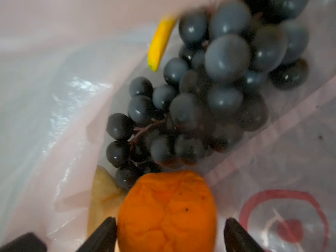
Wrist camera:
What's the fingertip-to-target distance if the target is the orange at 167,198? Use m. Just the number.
0.016
